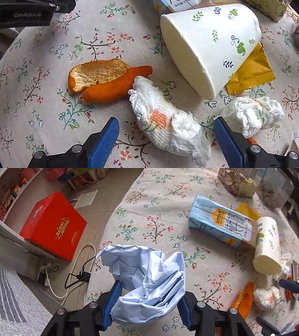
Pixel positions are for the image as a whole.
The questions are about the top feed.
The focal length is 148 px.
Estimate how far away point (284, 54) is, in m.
0.172
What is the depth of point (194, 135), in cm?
10.7
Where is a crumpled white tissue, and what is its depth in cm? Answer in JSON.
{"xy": [170, 126], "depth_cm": 10.9}
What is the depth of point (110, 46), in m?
0.158
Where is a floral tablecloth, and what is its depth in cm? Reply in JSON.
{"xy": [48, 69], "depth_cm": 14.4}
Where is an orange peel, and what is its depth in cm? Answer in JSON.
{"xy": [105, 81], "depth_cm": 13.9}
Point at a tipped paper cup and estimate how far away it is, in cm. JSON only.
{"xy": [210, 45], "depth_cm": 10.0}
